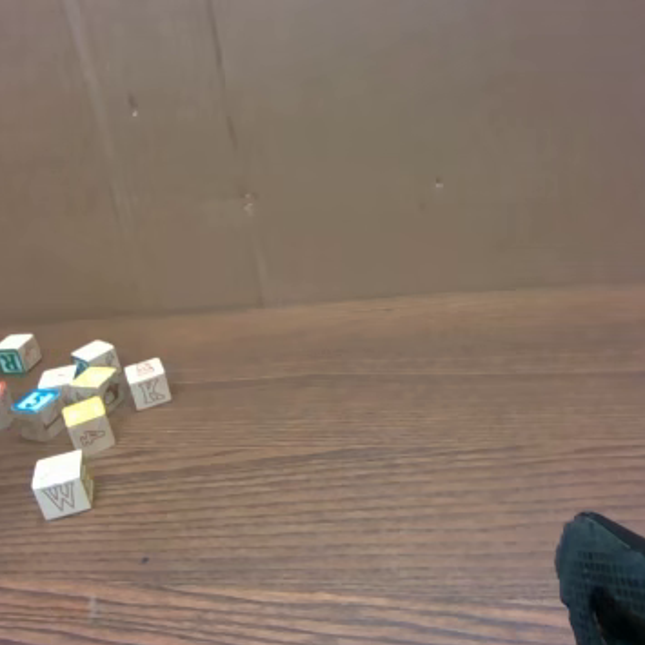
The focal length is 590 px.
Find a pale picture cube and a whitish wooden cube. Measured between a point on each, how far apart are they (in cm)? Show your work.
Pale picture cube: pixel (19, 351), depth: about 58.6 cm
Whitish wooden cube: pixel (62, 482), depth: about 37.9 cm
Offset in the image plane: about 14.1 cm
Depth offset = 58.6 - 37.9 = 20.7 cm
Straight-line distance = sqrt(offset in the image plane^2 + depth offset^2) = sqrt(14.1^2 + 20.7^2) = 25.0 cm
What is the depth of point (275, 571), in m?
0.323
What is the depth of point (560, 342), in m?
0.492
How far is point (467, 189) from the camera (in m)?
0.567
